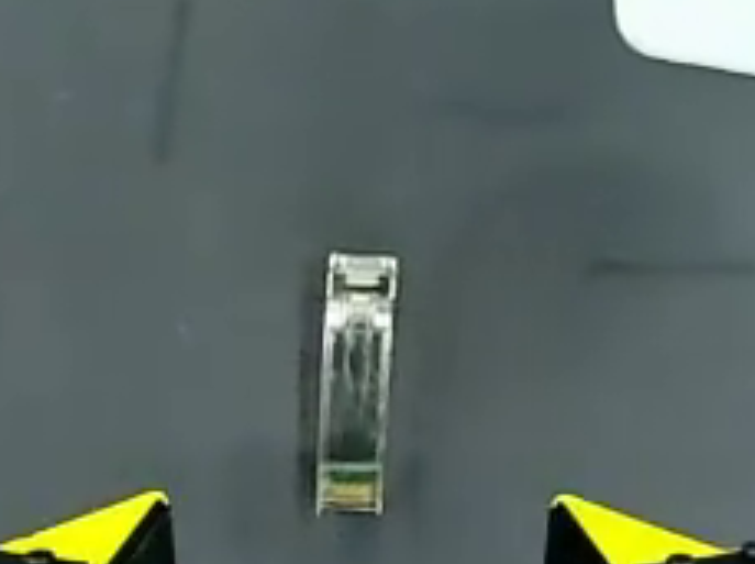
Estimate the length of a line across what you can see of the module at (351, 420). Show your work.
Real size ≈ 5.7 cm
Endpoints: (345, 511), (363, 254)
Apparent size = √((363 - 345)² + (511 - 254)²) = 258 px
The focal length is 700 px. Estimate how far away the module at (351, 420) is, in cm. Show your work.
Distance from the camera = focal length · real size / apparent size = 700 · 5.7 / 258 = 15.5 cm
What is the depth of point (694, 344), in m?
0.160
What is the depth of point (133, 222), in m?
0.152
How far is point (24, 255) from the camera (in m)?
0.149
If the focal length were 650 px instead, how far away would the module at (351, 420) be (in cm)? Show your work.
Distance from the camera = focal length · real size / apparent size = 650 · 5.7 / 258 = 14.4 cm
